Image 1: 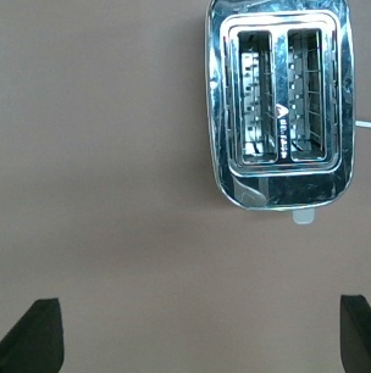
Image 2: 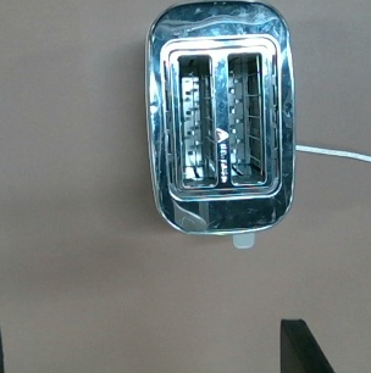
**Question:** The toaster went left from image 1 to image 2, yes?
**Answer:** yes

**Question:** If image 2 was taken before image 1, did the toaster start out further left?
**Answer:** yes

